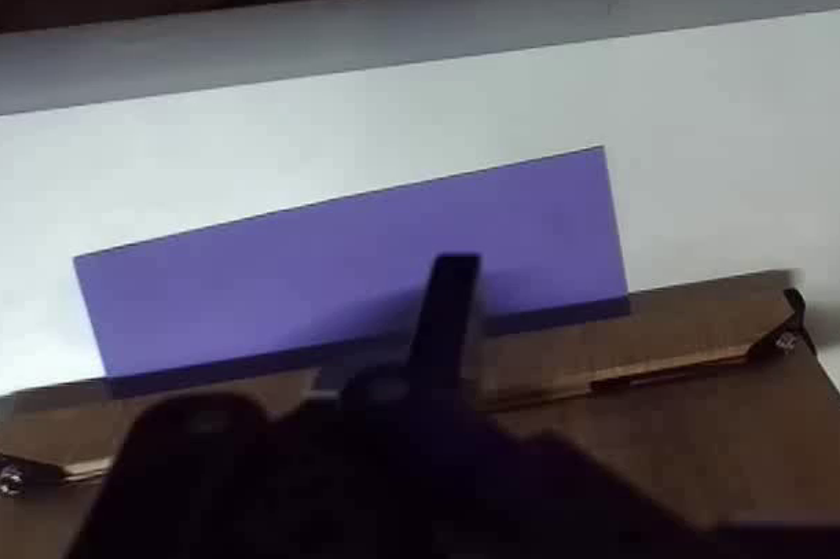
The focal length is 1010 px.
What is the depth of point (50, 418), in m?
0.451
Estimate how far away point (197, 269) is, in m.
0.473
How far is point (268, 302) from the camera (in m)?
0.485
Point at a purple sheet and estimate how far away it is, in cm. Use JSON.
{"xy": [297, 278], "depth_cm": 48.5}
